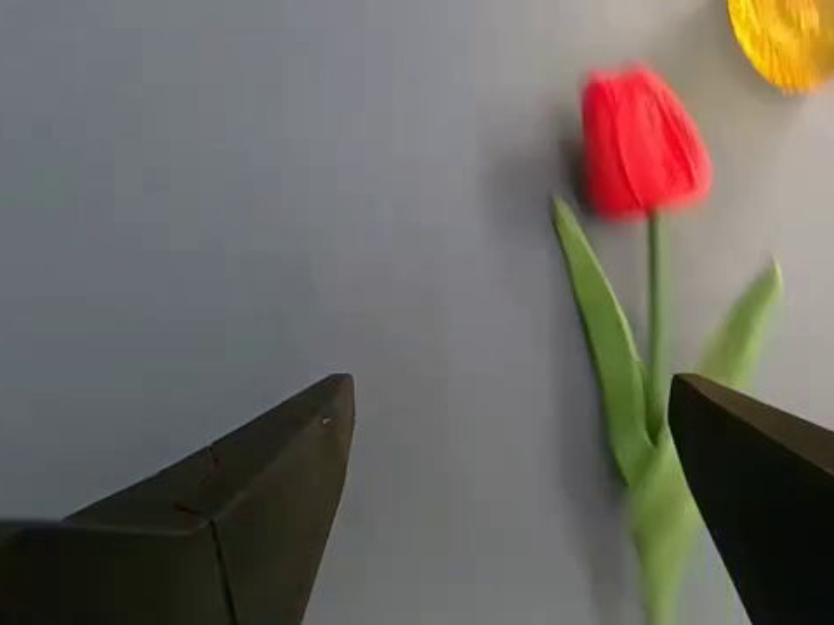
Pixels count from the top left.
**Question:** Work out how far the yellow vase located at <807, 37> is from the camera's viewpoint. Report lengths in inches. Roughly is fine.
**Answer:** 9

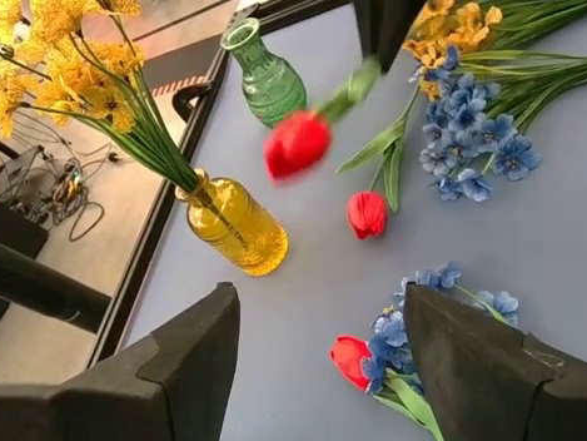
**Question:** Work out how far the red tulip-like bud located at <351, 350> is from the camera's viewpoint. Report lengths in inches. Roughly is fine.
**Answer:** 12

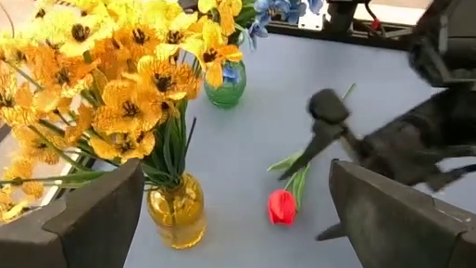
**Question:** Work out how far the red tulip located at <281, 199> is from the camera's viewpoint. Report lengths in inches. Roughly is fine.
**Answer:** 15

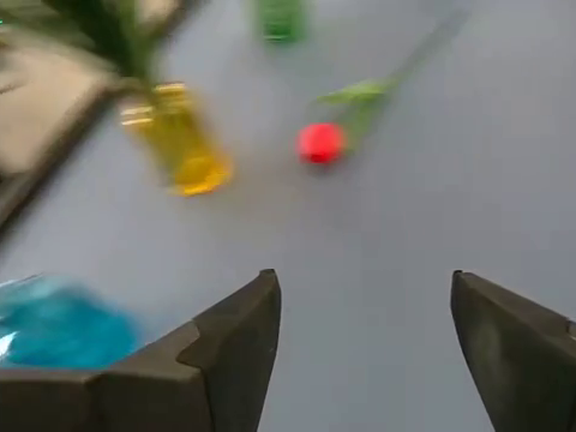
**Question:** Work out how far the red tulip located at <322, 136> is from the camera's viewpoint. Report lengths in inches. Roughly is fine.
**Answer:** 15

